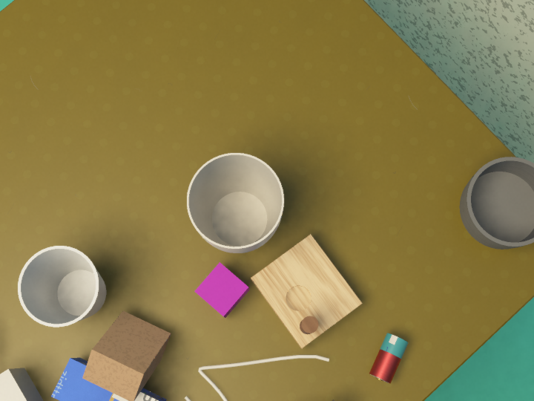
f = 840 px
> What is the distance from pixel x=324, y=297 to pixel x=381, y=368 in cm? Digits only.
10.0
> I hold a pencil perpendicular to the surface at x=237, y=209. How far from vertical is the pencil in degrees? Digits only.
0
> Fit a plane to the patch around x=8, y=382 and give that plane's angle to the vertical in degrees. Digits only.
90
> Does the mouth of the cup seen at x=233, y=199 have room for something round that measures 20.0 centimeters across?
Nope.
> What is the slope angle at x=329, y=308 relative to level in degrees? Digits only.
0
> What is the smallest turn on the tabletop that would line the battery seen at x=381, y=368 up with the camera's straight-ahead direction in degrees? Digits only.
26
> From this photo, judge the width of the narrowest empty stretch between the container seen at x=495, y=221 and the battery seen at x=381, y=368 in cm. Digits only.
14.3
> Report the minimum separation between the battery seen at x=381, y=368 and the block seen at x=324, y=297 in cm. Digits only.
4.3
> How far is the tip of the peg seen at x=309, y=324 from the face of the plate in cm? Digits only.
5.9
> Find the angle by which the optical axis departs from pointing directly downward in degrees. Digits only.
10
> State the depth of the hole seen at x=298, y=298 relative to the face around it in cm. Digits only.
0.5
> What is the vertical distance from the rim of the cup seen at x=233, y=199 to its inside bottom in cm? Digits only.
12.2
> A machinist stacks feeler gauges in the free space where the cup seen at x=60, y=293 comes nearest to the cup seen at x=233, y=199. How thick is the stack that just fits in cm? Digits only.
11.0
